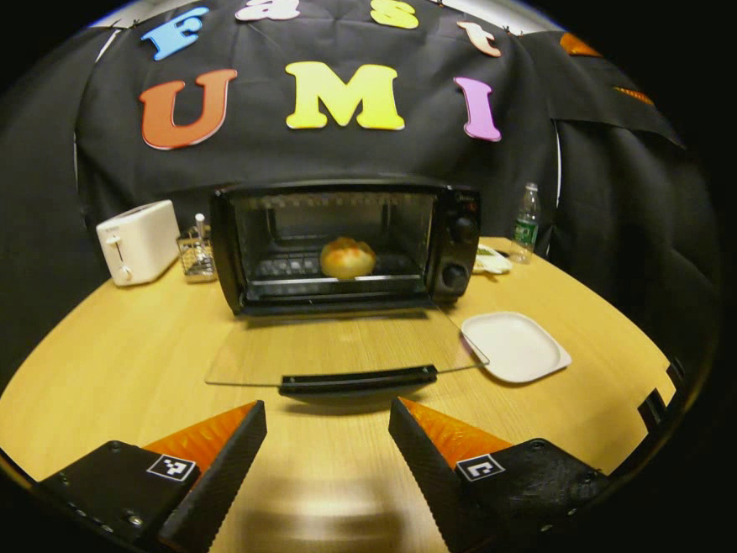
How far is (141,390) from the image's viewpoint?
18.2 cm

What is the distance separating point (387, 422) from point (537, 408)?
0.160 meters

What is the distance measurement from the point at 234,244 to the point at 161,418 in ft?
0.764

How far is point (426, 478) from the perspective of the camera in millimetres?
77

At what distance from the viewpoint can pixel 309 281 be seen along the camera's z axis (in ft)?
1.099

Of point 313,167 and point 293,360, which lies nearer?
point 293,360

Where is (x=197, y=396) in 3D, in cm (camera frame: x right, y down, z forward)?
(-16.4, 13.3, 19.8)

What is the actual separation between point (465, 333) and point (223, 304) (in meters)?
0.340

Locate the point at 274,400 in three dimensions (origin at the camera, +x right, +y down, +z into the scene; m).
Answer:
(-0.084, 0.130, 0.212)

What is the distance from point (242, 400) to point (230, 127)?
2.245ft

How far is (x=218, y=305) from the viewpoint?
1.148ft

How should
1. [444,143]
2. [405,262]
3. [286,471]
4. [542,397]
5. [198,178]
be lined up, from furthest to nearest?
[444,143], [198,178], [405,262], [542,397], [286,471]

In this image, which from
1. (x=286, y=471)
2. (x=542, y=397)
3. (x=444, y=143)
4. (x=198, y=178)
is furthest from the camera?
(x=444, y=143)

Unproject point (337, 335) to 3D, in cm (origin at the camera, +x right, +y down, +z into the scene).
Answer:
(-3.6, 8.0, 31.0)

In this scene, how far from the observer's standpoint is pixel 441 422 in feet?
0.352

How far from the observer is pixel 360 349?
28.9 centimetres

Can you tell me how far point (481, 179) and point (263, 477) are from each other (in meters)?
0.904

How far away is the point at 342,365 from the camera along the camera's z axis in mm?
264

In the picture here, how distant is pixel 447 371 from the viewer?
0.256 metres

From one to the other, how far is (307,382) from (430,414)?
4.08 inches

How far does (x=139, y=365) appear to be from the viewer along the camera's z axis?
21.4cm

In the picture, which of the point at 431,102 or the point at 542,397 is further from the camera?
the point at 431,102

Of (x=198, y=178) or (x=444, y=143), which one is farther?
(x=444, y=143)
